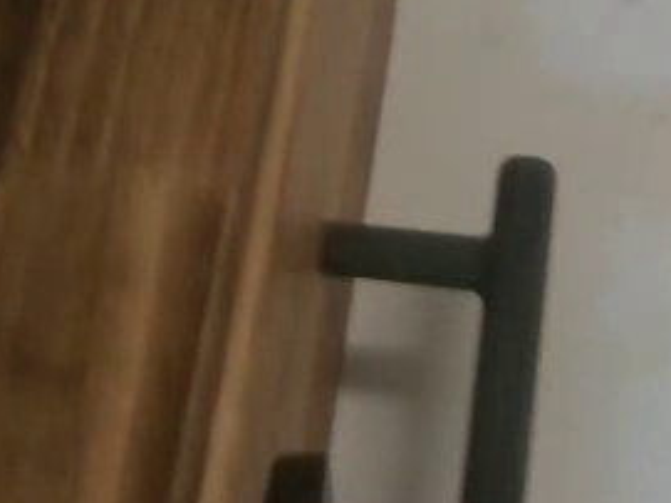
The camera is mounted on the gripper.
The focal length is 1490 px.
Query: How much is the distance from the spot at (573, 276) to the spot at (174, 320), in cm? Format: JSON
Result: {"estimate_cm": 17.0}
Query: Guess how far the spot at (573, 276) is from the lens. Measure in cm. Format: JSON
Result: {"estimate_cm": 42.7}
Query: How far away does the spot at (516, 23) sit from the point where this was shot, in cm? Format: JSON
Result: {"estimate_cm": 46.1}
